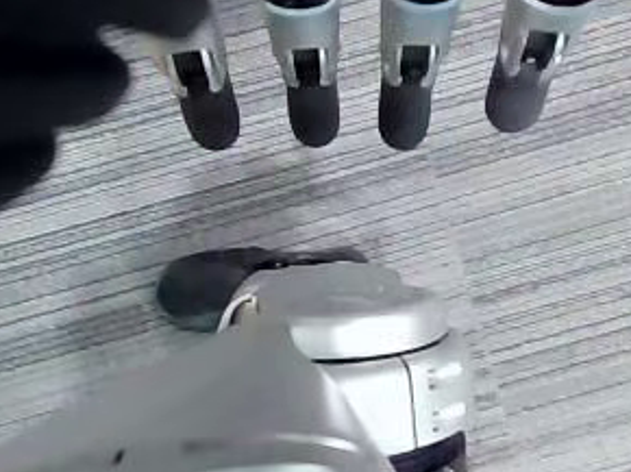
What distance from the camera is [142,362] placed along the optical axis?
0.608 m

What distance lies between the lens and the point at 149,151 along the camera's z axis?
594 mm

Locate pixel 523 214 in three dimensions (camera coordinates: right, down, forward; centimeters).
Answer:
(18.4, -1.9, 61.3)

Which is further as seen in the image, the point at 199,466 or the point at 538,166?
the point at 538,166

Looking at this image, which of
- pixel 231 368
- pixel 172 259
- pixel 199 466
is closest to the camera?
pixel 199 466

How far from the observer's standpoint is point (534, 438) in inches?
24.14

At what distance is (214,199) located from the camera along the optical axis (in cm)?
59.7

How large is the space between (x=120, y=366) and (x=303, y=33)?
51.5 cm

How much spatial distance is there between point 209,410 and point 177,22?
0.149m

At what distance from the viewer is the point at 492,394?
23.99 inches

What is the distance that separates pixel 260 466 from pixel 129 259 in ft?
1.568

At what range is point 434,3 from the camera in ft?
0.513

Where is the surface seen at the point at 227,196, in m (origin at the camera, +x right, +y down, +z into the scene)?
(-0.078, -0.034, 0.597)

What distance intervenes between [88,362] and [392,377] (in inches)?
15.98

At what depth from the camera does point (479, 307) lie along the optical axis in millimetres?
606

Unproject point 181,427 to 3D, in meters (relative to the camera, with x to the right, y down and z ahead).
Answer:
(-0.040, 0.057, 0.205)

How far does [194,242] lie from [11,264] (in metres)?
0.162

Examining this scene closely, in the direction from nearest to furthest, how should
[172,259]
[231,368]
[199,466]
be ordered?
1. [199,466]
2. [231,368]
3. [172,259]

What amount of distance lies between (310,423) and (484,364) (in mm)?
444

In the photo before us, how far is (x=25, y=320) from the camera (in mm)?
606

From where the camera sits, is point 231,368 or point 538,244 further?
point 538,244

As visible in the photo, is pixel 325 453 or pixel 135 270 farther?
pixel 135 270

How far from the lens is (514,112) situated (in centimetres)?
20.0
